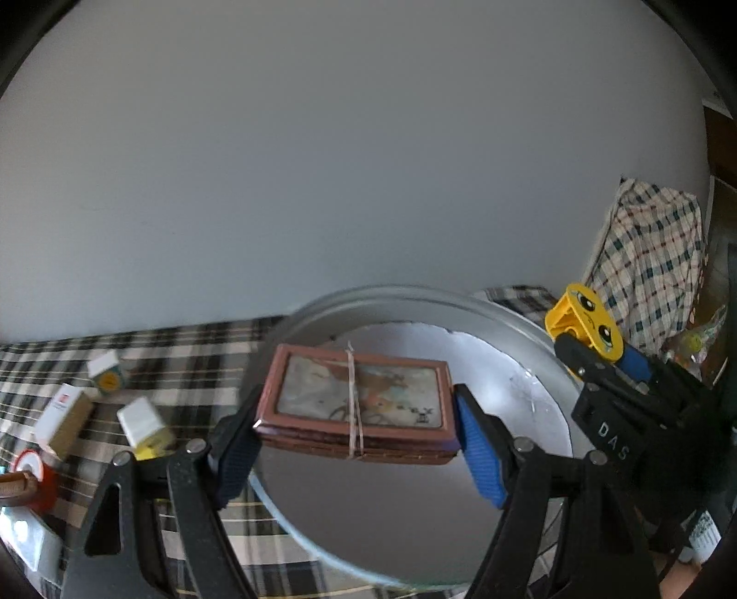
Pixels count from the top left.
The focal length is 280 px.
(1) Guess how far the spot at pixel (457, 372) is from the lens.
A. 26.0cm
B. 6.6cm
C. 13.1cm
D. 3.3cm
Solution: A. 26.0cm
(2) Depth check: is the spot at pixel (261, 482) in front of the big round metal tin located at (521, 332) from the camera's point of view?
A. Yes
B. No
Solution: A. Yes
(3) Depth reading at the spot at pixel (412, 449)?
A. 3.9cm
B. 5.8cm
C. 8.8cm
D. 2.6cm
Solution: C. 8.8cm
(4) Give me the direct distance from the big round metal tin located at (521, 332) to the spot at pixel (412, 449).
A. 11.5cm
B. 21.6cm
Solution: B. 21.6cm
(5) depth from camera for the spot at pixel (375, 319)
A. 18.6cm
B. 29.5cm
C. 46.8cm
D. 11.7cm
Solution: B. 29.5cm
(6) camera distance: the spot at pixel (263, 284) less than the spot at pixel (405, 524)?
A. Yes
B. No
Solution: B. No
